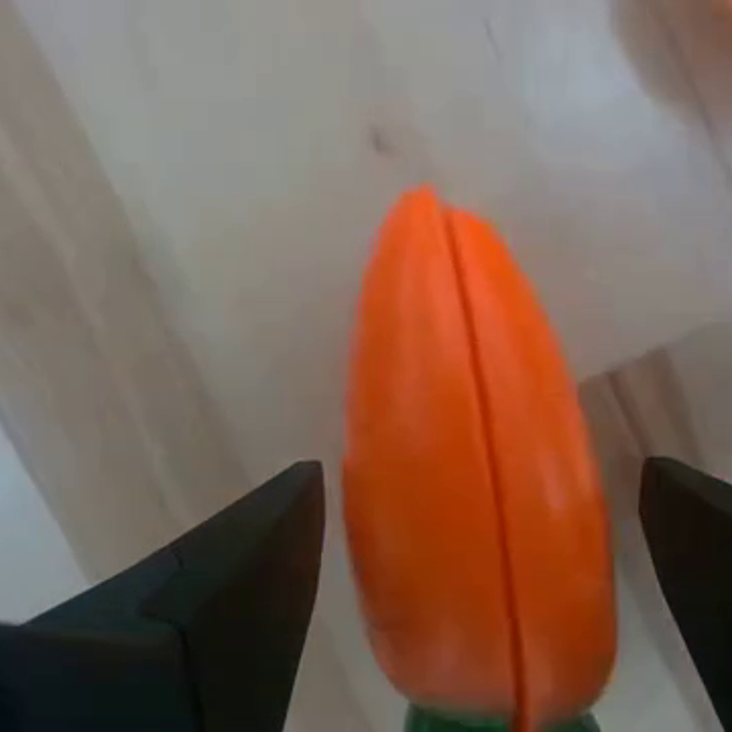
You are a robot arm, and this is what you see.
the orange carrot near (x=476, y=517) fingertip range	26 millimetres
